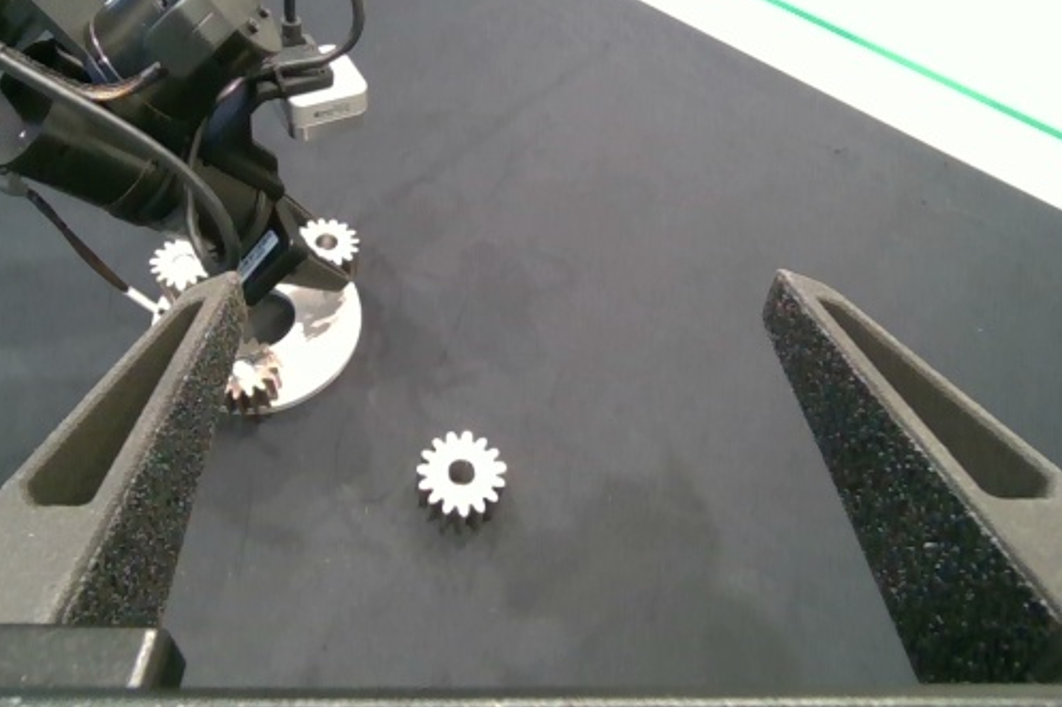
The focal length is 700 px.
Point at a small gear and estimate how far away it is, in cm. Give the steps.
Pixel: (462, 470)
Opposite edges: (461, 434), (461, 524)
Apparent size = 524 - 434 = 90 px
Real size ≈ 5.1 cm
Depth = focal length × real size / apparent size = 700 × 5.1 / 90 = 39.7 cm
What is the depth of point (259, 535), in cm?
40.1
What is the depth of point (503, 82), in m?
0.627
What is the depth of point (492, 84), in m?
0.624
